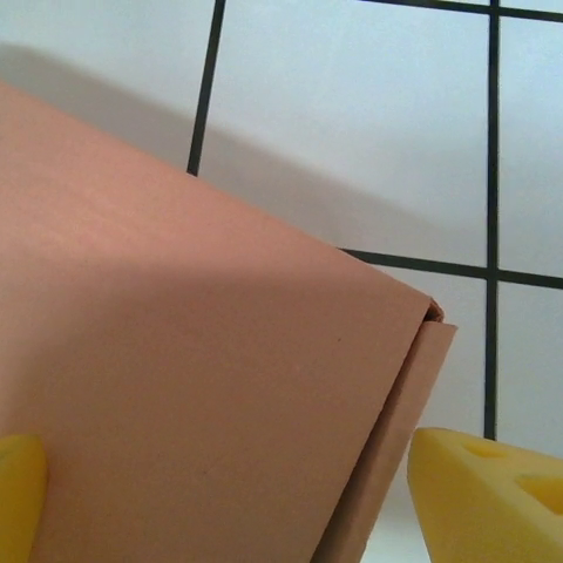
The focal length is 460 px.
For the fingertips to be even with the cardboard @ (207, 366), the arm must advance 1.3 cm.
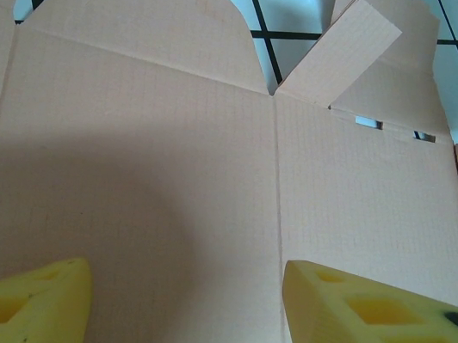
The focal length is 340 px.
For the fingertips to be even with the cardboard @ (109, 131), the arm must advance 3.6 cm.
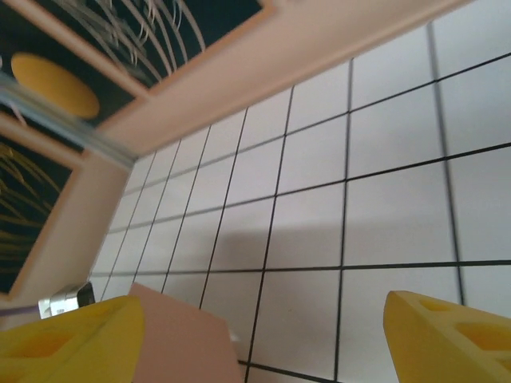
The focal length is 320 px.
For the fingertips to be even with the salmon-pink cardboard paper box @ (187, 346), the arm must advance 11.0 cm.
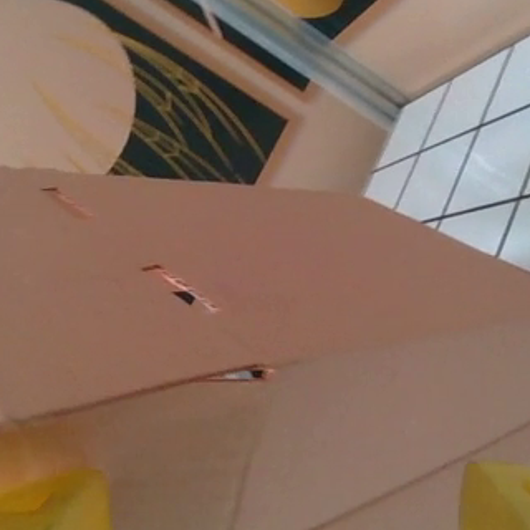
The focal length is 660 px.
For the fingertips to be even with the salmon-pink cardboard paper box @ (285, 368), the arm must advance 1.9 cm.
